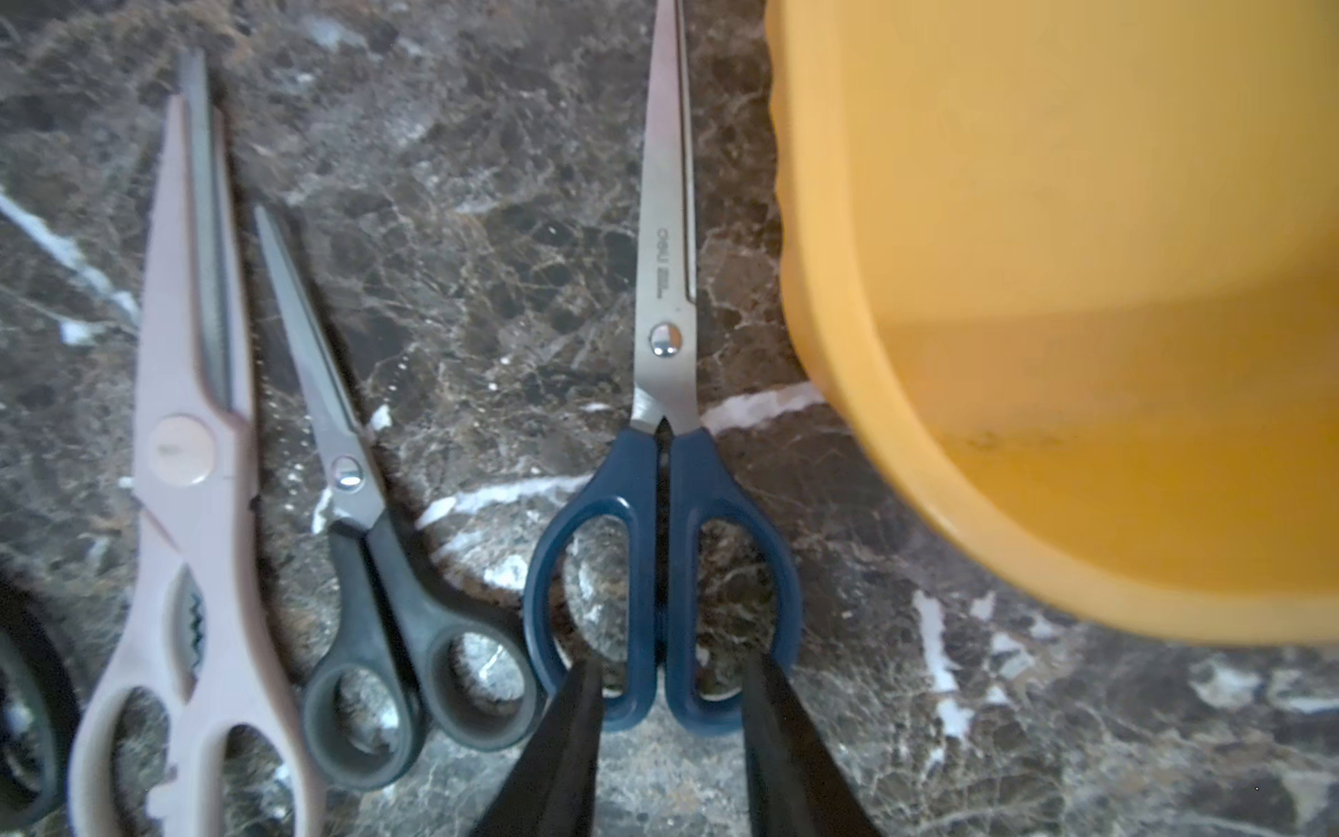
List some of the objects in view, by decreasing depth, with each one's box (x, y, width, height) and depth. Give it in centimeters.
- pink scissors: [68, 52, 257, 785], 12.9 cm
- black handled scissors: [255, 207, 290, 583], 12.0 cm
- blue handled scissors: [523, 0, 278, 735], 11.4 cm

